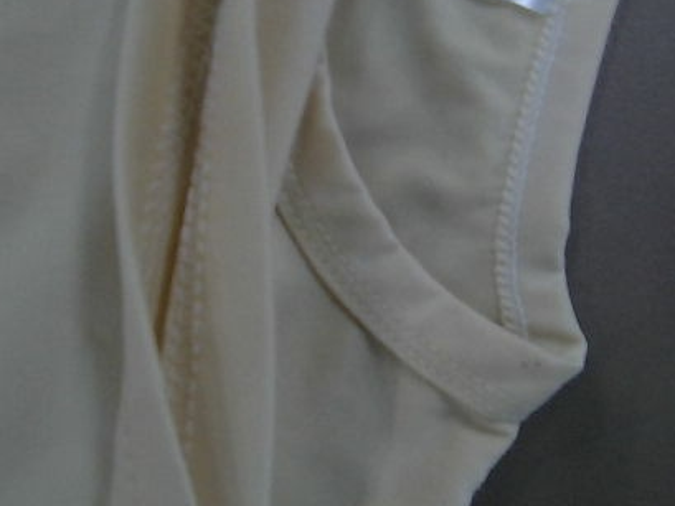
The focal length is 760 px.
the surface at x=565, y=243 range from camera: 16.9cm
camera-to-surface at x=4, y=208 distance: 14.8cm
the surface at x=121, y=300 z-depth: 14.9cm
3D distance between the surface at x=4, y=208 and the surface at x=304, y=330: 6.1cm
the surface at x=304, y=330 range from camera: 15.5cm
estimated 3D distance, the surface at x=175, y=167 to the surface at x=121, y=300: 2.8cm
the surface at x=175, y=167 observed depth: 15.3cm
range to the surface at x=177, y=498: 14.2cm
